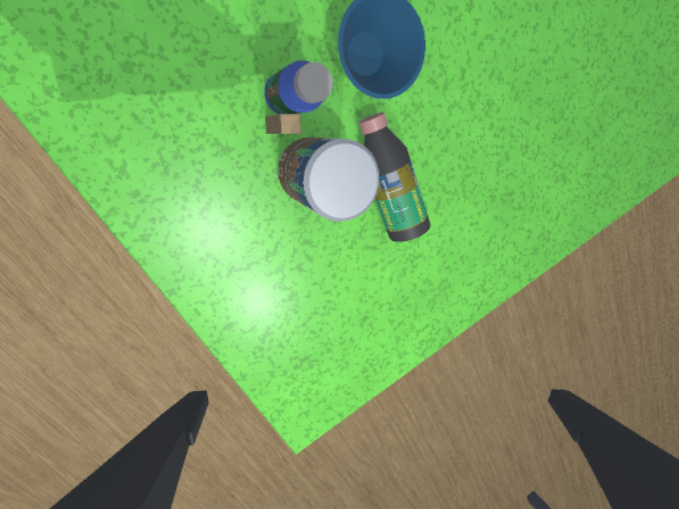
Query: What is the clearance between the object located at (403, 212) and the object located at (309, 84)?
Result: 0.060 m
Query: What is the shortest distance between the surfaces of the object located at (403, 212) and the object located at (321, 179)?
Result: 0.021 m
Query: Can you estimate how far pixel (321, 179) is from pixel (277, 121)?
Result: 0.075 m
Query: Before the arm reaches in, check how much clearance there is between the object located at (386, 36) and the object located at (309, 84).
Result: 0.030 m
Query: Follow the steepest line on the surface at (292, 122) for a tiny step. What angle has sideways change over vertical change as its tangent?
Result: 89°
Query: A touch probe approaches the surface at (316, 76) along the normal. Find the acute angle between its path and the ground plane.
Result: 90°
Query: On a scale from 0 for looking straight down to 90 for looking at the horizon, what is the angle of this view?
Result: 27°
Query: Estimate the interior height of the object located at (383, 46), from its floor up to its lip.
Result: 0.043 m
